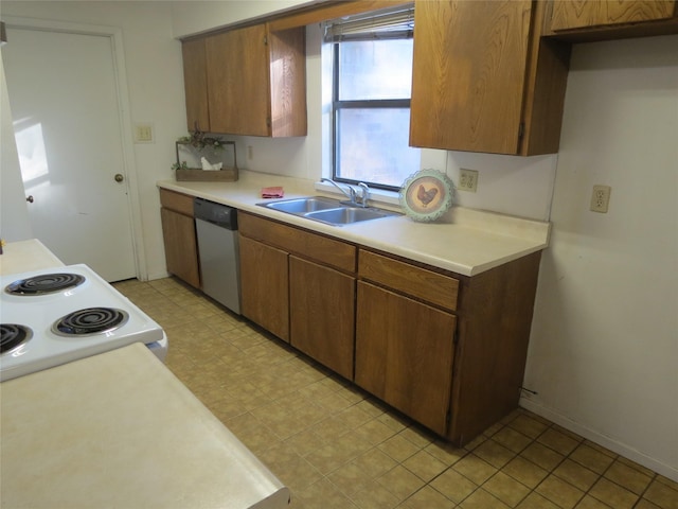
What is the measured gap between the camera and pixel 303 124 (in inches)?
131

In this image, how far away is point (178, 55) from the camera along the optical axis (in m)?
3.97

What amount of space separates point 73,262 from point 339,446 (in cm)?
288

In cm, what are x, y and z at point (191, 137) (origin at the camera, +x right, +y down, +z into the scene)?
(-128, -101, 411)

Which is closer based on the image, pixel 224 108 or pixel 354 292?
pixel 354 292

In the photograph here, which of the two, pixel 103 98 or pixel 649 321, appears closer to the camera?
pixel 649 321

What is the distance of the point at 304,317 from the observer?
8.91 feet

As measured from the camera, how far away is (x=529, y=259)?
2131 mm

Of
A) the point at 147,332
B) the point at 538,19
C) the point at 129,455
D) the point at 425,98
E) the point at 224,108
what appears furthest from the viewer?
the point at 224,108

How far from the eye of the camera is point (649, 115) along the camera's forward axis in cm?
181

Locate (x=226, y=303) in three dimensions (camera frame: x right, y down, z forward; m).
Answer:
(-0.81, 0.35, 3.41)

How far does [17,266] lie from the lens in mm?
1697

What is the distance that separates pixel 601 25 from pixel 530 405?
1.72m

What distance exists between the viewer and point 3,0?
10.3 feet

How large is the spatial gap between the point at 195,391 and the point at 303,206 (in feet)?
4.48

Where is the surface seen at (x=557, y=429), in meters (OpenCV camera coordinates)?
(1.04, 0.83, 2.25)

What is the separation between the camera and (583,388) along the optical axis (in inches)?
85.7

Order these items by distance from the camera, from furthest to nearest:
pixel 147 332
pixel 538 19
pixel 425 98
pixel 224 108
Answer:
pixel 224 108 → pixel 425 98 → pixel 538 19 → pixel 147 332

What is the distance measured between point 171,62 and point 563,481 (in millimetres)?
3966

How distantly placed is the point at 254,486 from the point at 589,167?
1.88 metres

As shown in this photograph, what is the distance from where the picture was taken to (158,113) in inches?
156

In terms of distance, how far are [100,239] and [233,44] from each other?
1.91 m
